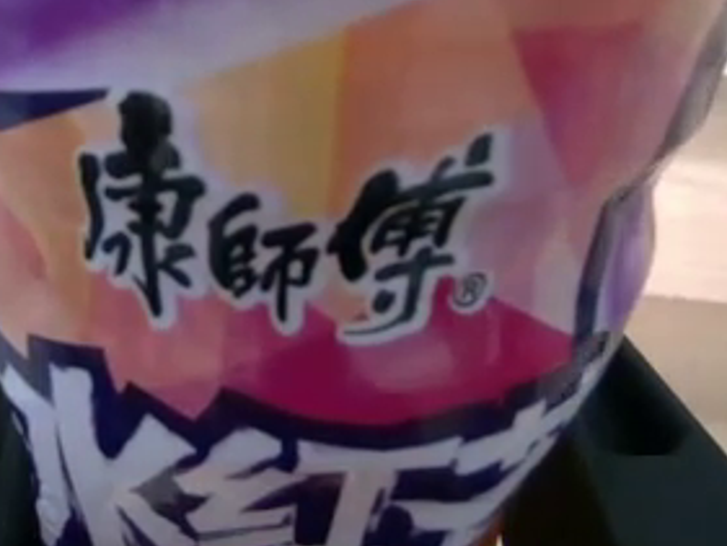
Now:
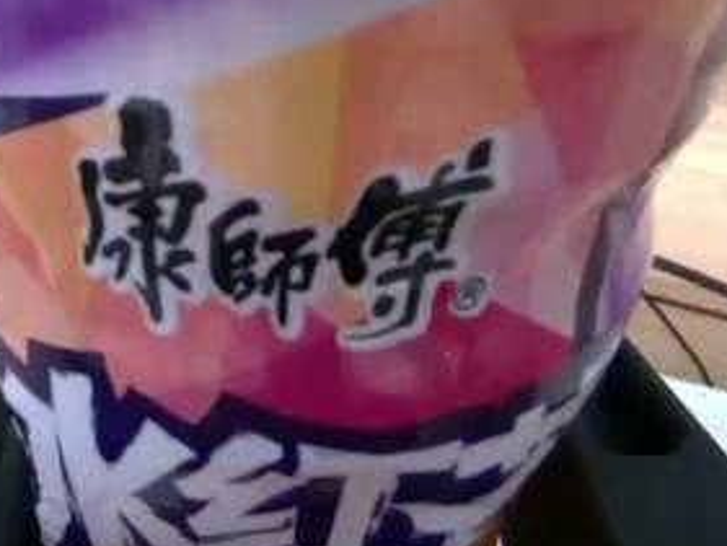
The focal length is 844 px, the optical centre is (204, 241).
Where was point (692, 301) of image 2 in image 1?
hidden
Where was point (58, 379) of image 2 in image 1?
on the gripper
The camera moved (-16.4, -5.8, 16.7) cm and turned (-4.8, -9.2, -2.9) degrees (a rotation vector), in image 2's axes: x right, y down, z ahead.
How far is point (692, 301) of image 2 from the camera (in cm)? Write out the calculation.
Same point in image 1: hidden, so can't triangulate
Depth by eye ~ 38.3 cm
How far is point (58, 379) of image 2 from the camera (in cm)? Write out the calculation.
Same point in image 1: it moves with the camera, so can't triangulate
Depth by eye ~ 6.8 cm
